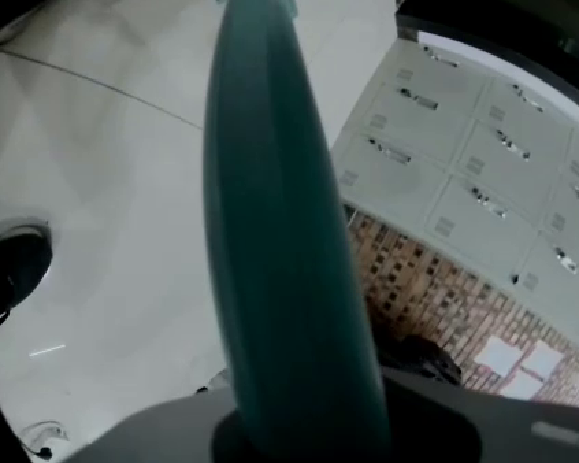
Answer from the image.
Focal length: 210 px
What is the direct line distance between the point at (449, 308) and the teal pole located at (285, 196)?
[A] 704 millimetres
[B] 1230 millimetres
[B]
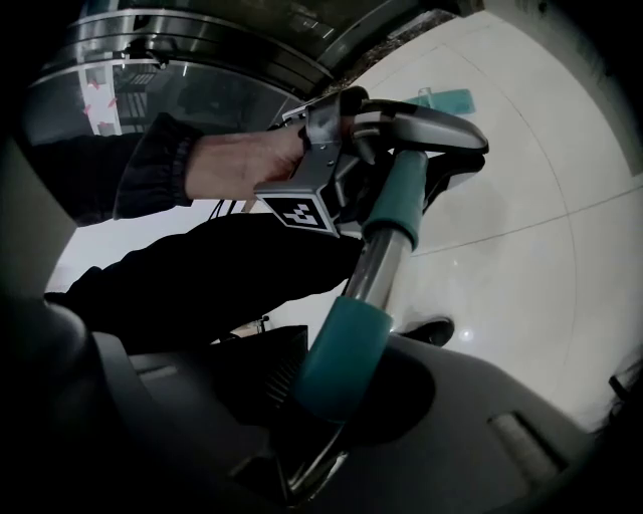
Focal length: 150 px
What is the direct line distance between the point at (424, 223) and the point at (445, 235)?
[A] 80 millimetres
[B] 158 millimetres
[A]
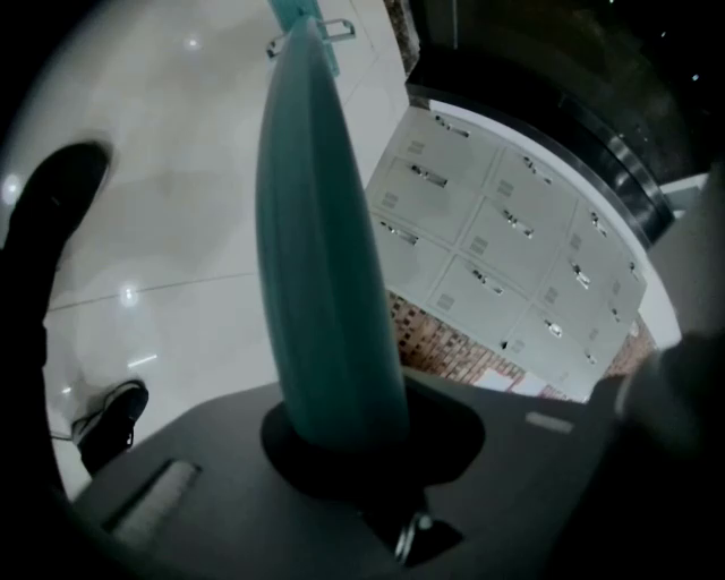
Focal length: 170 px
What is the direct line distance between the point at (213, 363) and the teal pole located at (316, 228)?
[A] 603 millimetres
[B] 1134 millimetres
[A]
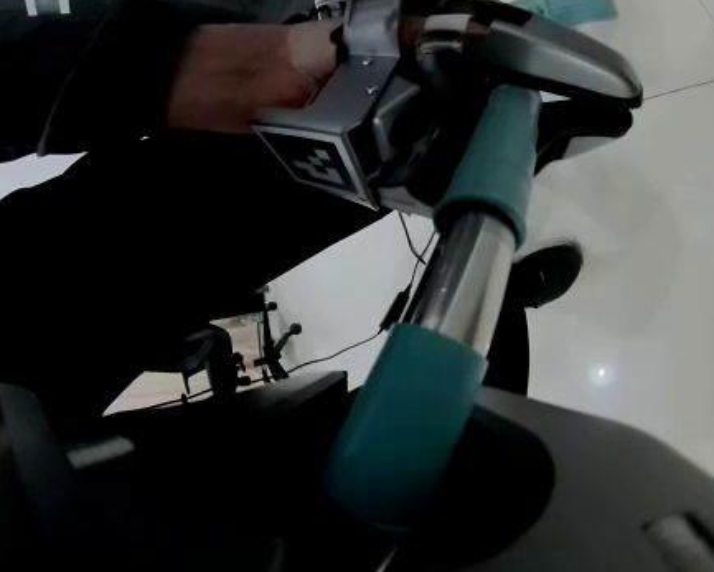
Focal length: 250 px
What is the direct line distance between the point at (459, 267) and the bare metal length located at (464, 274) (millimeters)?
3 millimetres
